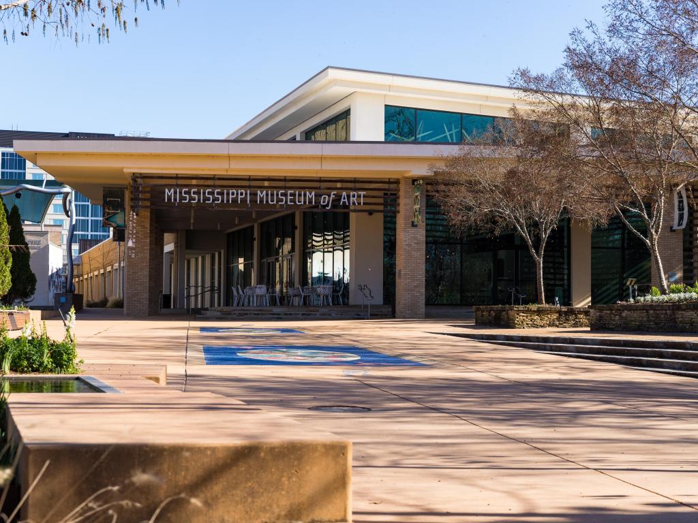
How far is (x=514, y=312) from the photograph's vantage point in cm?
2138

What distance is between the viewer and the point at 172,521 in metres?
3.33

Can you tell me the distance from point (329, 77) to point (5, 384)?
30.0 m

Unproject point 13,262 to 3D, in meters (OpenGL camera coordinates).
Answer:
(-11.99, -0.04, -28.95)

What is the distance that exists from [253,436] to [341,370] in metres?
8.28

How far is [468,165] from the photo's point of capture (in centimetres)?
2375

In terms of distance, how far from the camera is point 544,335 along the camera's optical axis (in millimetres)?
17312

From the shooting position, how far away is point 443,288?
33.1 metres

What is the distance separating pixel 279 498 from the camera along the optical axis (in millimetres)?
3500

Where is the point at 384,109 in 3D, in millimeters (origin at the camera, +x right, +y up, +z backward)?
(1564, 6630, -35375)

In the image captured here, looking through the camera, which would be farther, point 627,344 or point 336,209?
point 336,209

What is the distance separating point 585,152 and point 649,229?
2.47 metres

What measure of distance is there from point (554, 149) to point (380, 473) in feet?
51.8

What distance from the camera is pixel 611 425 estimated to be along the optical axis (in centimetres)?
752

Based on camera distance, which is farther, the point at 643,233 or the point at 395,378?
the point at 643,233

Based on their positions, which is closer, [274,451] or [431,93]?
[274,451]

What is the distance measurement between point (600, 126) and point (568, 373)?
9.11 m

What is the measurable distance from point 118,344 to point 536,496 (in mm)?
11670

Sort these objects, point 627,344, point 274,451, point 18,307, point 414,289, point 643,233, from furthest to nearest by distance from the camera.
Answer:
point 643,233 → point 414,289 → point 18,307 → point 627,344 → point 274,451

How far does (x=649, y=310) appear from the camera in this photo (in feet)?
60.1

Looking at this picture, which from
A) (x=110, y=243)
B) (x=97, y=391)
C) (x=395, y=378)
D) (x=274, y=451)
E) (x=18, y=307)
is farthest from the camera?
(x=110, y=243)

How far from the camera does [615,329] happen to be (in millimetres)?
18953

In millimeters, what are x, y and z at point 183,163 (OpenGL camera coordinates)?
(-5650, 3366, -27656)
